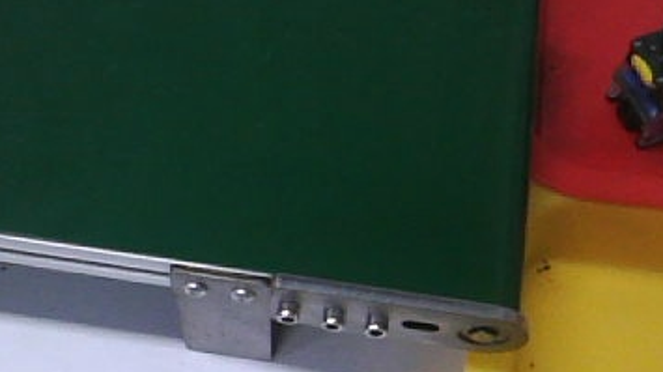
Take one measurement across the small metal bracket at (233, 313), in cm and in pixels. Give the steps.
Physical span: about 3.2 cm
Edges: (177, 307), (270, 318)
Span in pixels = sqrt((270 - 177)^2 + (318 - 307)^2) = 94 px
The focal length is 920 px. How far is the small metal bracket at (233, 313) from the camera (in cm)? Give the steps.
Distance from the camera = focal length * physical span / span in pixels = 920 * 3.2 / 94 = 31.3 cm
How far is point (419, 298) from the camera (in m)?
0.280
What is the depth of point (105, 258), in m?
0.293
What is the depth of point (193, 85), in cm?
31.6
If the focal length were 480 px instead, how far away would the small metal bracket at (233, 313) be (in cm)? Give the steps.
Distance from the camera = focal length * physical span / span in pixels = 480 * 3.2 / 94 = 16.3 cm
